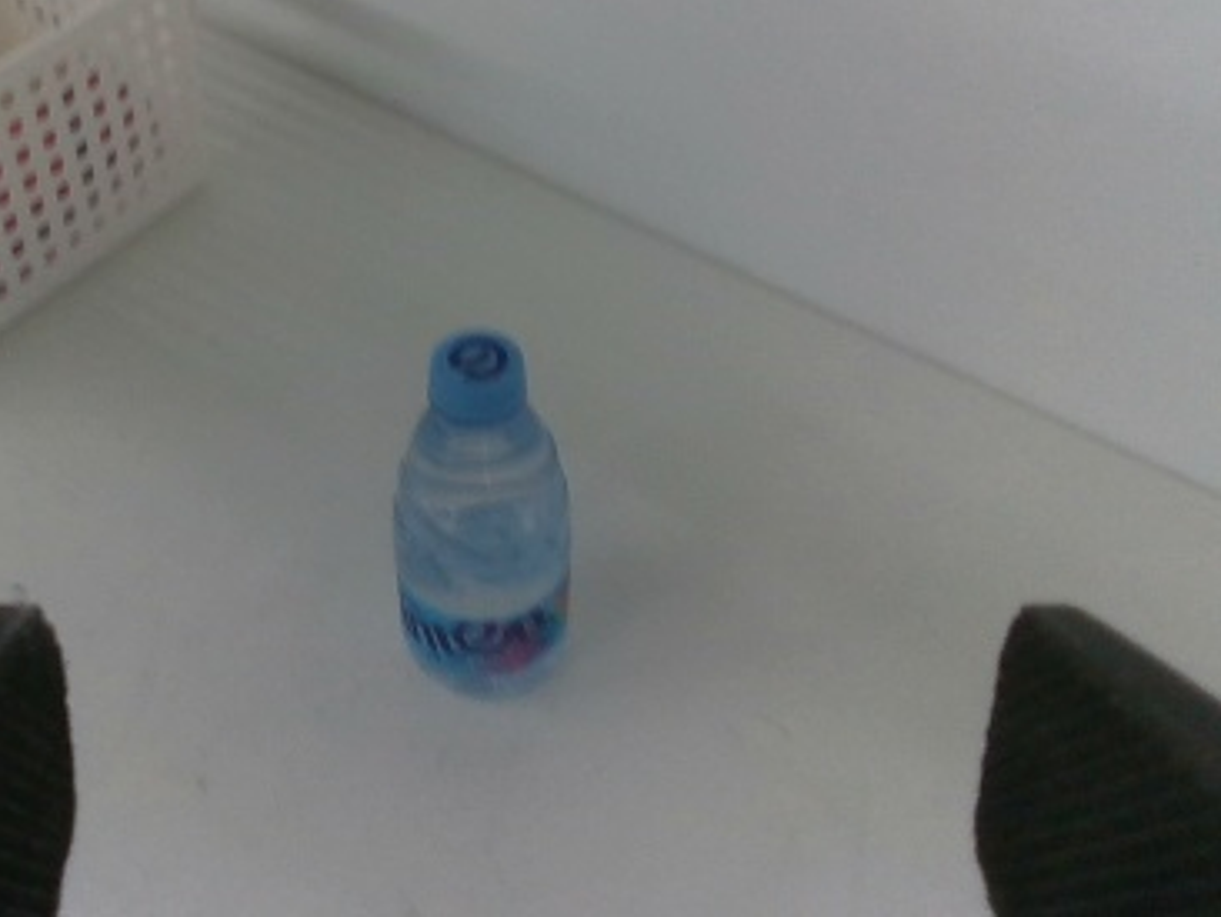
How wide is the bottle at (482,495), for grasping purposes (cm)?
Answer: Roughly 6.0 cm.
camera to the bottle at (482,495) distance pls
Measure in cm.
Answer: Roughly 50.6 cm.
